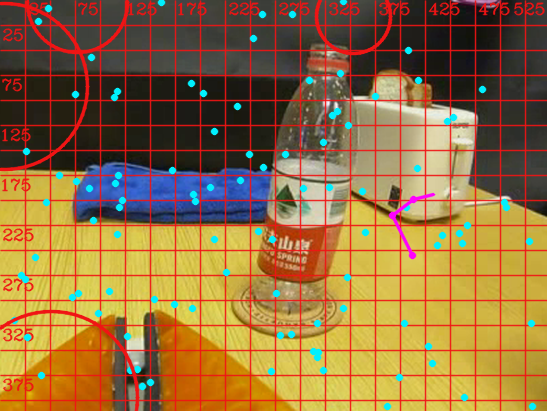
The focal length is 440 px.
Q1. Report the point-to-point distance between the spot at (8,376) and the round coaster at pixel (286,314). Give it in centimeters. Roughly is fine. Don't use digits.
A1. twenty-one centimetres

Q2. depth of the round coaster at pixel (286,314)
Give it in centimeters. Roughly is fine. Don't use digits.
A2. thirty-three centimetres

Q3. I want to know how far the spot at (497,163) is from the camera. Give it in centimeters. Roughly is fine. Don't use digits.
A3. eighty-one centimetres

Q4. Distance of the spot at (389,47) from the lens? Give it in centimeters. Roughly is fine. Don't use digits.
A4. sixty-nine centimetres

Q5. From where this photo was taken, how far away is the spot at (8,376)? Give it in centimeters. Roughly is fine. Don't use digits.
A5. twenty-one centimetres

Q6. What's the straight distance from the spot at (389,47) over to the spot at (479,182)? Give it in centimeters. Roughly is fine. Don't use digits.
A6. thirty-six centimetres

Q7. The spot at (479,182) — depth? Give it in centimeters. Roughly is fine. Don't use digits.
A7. eighty-two centimetres

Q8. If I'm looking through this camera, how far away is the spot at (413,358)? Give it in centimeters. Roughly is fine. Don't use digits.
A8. twenty-nine centimetres

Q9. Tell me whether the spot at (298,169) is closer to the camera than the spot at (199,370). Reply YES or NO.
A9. NO

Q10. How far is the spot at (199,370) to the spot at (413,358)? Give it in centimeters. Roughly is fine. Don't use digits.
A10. twenty-three centimetres

